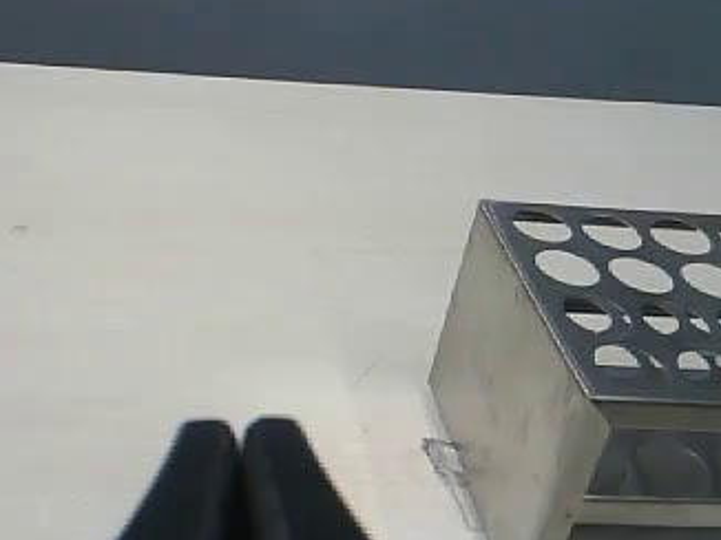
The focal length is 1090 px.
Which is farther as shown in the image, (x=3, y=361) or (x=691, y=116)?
(x=691, y=116)

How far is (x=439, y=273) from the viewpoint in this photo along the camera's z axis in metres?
0.550

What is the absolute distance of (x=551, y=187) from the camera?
652 millimetres

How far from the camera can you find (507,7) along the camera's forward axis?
3.361ft

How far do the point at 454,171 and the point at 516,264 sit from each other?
266mm

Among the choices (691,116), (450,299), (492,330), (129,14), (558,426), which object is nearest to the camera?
(558,426)

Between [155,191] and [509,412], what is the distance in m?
0.258

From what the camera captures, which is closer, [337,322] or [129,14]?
[337,322]

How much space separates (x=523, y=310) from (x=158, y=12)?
68.2cm

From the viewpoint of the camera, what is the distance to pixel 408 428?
44.4 cm

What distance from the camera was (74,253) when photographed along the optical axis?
0.503m

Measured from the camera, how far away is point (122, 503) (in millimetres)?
373

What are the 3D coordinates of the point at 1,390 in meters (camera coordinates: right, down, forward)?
(-0.139, 0.047, 0.414)

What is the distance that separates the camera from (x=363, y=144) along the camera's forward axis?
0.660 m

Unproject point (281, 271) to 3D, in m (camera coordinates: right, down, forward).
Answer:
(-0.038, 0.001, 0.525)

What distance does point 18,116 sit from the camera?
611 millimetres

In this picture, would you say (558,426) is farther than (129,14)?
No

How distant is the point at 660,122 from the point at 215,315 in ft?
1.324

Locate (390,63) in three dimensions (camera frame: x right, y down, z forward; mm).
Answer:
(28, -197, 1038)

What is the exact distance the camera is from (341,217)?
57.9 cm

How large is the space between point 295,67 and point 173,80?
1.133 ft

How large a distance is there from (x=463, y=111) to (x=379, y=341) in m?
0.277

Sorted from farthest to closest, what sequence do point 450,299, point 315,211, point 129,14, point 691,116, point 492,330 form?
point 129,14 > point 691,116 > point 315,211 > point 450,299 > point 492,330
